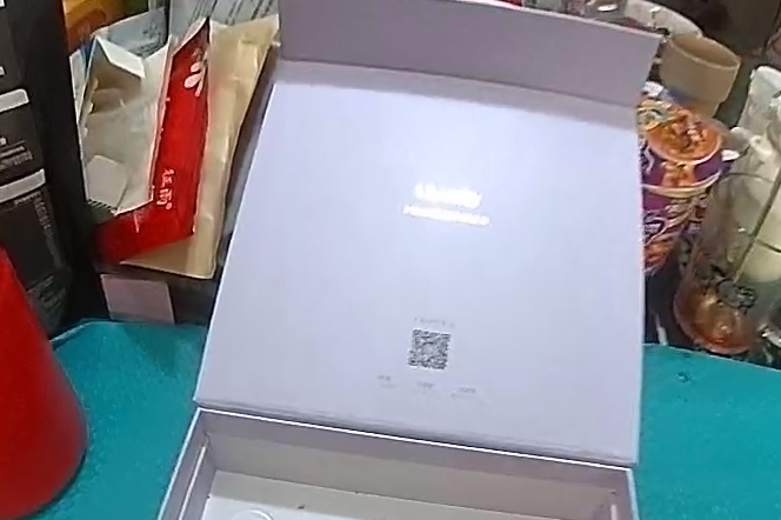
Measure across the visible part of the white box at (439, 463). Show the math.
Physical size ≈ 22.7 cm
Edges: (194, 417), (633, 500)
Apparent size = √((633 - 194)² + (500 - 417)²) = 447 px
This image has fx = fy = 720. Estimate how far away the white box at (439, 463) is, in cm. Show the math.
Depth = focal length · physical size / apparent size = 720 · 22.7 / 447 = 36.6 cm
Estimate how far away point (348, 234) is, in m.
0.382
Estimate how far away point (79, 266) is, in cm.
42.5
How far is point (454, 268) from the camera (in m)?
0.374
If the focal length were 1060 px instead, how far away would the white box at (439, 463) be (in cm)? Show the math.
Depth = focal length · physical size / apparent size = 1060 · 22.7 / 447 = 53.8 cm
